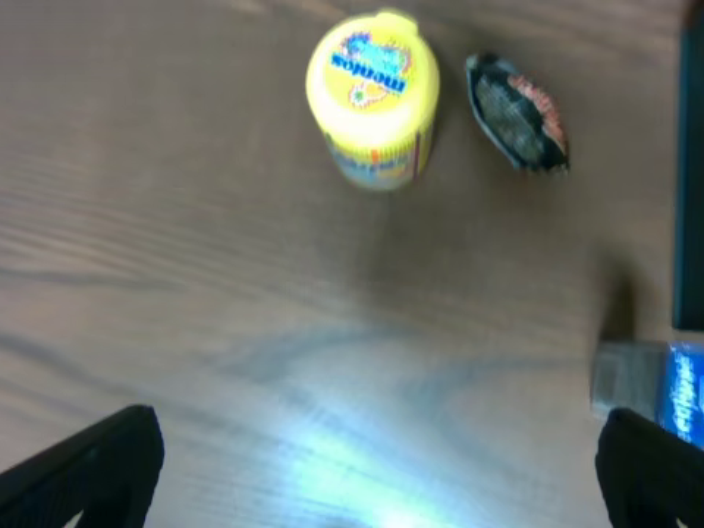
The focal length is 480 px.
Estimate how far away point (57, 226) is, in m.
0.291
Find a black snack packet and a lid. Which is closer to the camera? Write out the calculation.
Black snack packet: pixel (514, 107), depth ≈ 26.8 cm
Lid: pixel (374, 65), depth ≈ 19.3 cm
Depths: 19.3 < 26.8
Closer to the camera: lid
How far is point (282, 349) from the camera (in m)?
0.274
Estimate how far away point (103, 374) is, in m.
0.278
